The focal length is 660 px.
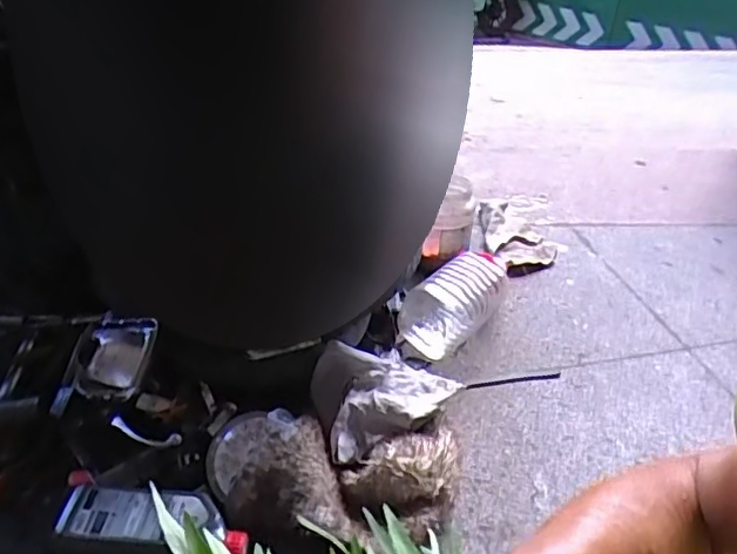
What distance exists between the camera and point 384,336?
115.4cm

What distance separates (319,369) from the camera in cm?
94.7

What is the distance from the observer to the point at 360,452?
900 millimetres

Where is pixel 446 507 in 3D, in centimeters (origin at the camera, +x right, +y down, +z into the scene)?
(10.1, 29.8, 85.3)

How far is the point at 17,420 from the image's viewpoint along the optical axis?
3.063 ft

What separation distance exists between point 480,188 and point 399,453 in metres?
0.83

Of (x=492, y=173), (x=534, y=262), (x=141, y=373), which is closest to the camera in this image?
(x=141, y=373)

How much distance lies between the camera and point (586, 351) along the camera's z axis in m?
1.17

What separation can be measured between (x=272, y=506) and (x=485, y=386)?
1.357 ft

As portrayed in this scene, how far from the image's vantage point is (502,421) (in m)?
1.03

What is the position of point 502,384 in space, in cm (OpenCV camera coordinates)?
(22.1, 17.7, 108.8)

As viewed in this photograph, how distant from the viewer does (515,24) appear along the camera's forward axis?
7.527 feet

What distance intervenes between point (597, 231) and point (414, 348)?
587mm

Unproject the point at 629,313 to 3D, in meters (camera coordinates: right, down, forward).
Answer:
(0.492, 0.070, 1.244)

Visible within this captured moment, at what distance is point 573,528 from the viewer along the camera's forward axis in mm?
281

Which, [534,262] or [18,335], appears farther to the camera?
[534,262]

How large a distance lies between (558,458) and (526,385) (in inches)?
5.79

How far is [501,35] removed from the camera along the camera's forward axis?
2.26 m

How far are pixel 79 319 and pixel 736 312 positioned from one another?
120.1 centimetres

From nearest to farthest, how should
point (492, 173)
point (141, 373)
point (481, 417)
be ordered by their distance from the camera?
point (141, 373), point (481, 417), point (492, 173)

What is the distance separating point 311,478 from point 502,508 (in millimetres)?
268

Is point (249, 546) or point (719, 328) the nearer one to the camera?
point (249, 546)

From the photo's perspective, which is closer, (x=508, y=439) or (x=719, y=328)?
(x=508, y=439)
